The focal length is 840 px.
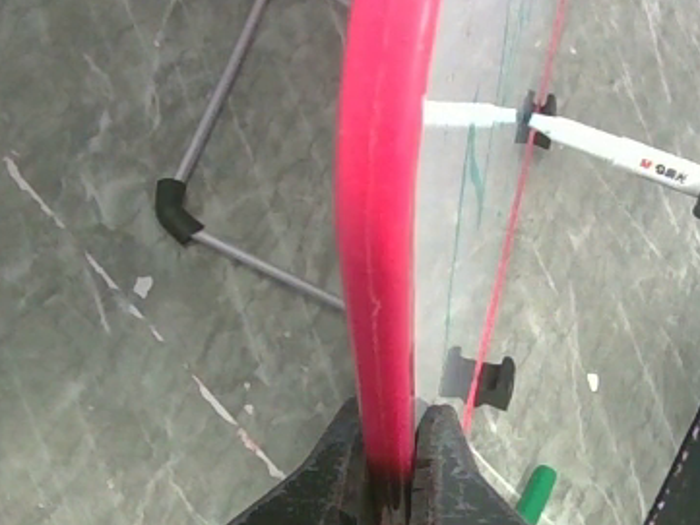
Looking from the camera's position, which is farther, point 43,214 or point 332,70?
point 332,70

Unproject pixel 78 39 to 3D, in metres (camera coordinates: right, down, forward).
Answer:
(-0.102, -0.084, 0.338)

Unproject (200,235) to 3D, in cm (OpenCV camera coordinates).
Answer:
(-5.7, -1.0, 33.6)

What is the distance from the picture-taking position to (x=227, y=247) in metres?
0.340

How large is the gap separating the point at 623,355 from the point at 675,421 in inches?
2.13

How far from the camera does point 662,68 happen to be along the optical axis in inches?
23.09

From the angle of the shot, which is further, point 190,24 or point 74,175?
point 190,24

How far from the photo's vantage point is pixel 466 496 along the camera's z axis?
0.314 feet

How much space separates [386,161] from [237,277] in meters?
0.260

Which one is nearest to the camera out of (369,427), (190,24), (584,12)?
(369,427)

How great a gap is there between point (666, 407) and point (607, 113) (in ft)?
0.629

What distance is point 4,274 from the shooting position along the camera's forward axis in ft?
0.962

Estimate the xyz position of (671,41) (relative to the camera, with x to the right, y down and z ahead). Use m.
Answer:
(0.240, -0.164, 0.609)

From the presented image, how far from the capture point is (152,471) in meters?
0.297

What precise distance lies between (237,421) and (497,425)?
13.4cm

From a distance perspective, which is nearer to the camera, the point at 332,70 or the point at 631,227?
the point at 332,70

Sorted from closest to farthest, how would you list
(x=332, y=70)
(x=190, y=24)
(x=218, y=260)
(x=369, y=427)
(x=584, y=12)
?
(x=369, y=427) → (x=218, y=260) → (x=190, y=24) → (x=332, y=70) → (x=584, y=12)

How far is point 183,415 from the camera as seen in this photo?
0.310 meters

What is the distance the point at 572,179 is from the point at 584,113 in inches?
2.14

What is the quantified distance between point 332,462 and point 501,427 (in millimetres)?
297

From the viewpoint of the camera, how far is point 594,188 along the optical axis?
1.620ft

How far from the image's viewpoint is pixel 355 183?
87 mm

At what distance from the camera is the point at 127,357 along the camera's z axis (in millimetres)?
306
